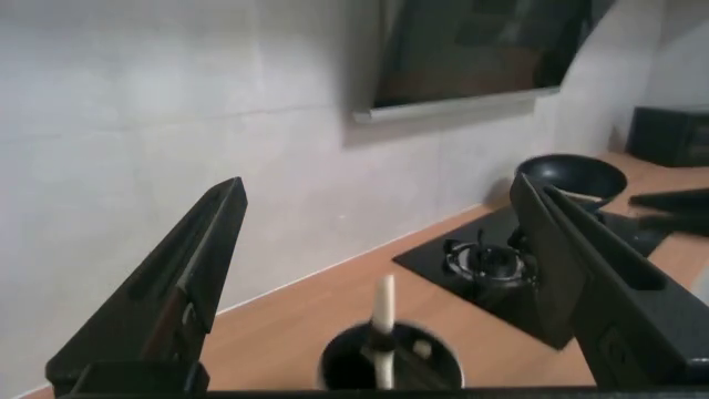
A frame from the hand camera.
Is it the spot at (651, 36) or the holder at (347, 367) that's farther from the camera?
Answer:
the spot at (651, 36)
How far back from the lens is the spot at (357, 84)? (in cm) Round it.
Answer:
84 cm
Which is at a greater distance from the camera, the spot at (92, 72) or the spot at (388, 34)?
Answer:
the spot at (388, 34)
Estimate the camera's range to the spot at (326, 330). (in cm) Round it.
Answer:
69 cm
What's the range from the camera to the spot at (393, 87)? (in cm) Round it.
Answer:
71 cm
